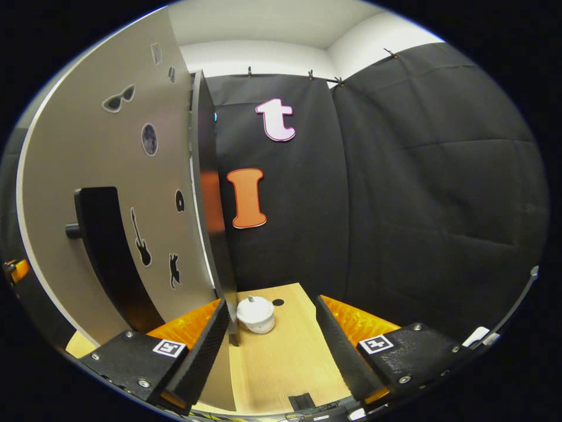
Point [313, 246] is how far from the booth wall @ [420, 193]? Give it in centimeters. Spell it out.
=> twenty-six centimetres
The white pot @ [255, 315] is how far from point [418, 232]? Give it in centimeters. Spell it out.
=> thirty centimetres
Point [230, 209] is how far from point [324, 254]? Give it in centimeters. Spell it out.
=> twenty-four centimetres
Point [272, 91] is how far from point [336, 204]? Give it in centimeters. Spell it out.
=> thirty-three centimetres
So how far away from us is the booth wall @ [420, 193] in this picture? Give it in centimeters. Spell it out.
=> twenty-five centimetres
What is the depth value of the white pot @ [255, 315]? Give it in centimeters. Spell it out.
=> twenty-two centimetres
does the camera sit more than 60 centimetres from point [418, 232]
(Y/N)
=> N
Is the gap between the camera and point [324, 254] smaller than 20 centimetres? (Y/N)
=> N
